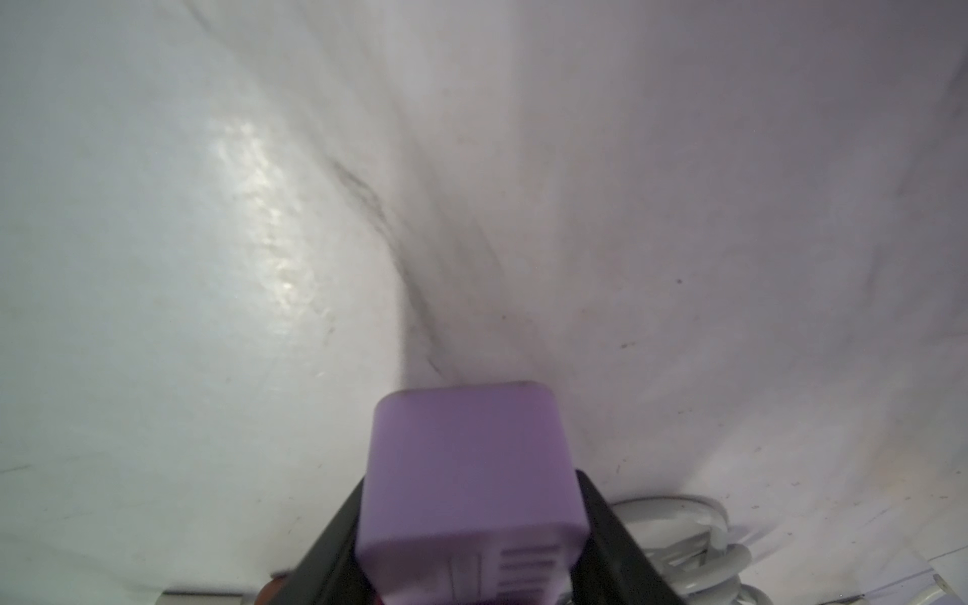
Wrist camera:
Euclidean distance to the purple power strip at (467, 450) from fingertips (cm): 2.9
